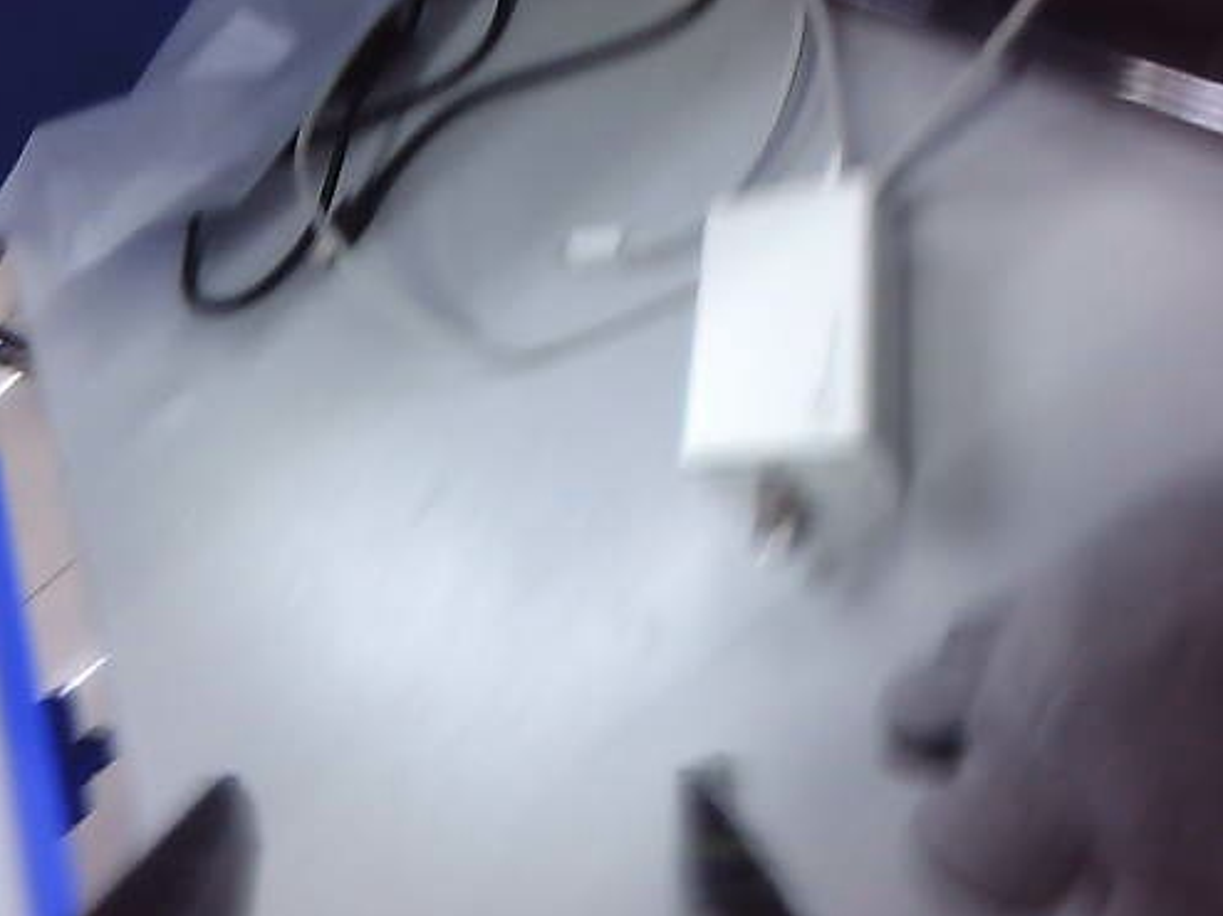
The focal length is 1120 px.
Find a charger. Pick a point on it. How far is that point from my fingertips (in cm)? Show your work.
Where the fingertips would meet: at (461, 783), depth ≈ 9.6 cm
Charger: at (795, 380), depth ≈ 24.4 cm
Forward = object depth - fingertip depth = 24.4 - 9.6 = 14.8 cm
Right of the fingertips ≈ 5.9 cm
Down from the fingertips ≈ -3.0 cm
Total distance = √(forward² + right² + down²) = √(14.8² + 5.9² + (-3.0)²) = 16.2 cm
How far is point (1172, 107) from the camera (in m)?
0.252
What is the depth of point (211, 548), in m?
0.357
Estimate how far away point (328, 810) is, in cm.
28.9
